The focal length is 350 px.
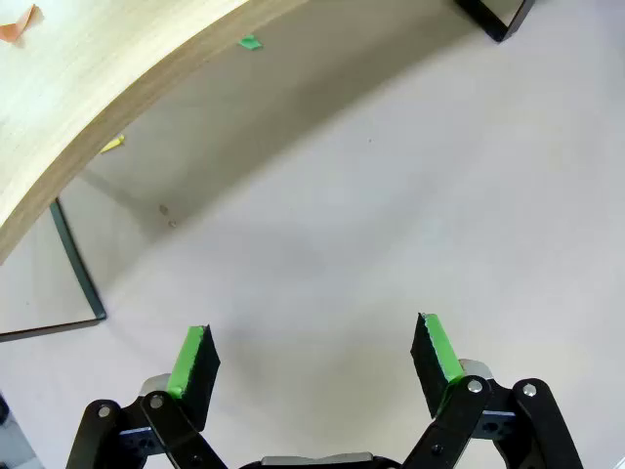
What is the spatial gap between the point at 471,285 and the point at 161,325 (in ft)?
0.739

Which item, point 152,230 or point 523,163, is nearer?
point 523,163

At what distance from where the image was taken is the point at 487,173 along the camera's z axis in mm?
228

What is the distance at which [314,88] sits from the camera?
245mm

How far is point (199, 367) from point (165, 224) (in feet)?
0.531

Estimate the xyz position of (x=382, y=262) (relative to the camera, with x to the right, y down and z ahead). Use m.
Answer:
(0.045, 0.015, 0.232)

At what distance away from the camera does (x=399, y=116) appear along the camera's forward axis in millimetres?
237

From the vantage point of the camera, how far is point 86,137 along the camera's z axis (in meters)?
0.092

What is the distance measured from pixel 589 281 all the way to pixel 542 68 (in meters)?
0.176

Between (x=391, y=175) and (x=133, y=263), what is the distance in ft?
0.667

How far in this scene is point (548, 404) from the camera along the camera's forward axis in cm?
7.8

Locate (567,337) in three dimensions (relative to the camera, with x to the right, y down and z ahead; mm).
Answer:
(192, 74, 213)

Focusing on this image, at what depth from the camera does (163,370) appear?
24.3 centimetres

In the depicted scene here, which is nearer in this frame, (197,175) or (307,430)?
(307,430)

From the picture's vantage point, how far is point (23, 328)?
26.1 cm

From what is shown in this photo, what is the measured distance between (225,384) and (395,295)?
0.450 ft

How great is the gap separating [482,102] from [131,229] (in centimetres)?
28.6

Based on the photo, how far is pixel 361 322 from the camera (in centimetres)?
23.1

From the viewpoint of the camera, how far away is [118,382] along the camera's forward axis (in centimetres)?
24.7

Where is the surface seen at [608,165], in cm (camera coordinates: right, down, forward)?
(24.4, -6.1, 21.6)

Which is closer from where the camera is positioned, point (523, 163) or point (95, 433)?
point (95, 433)
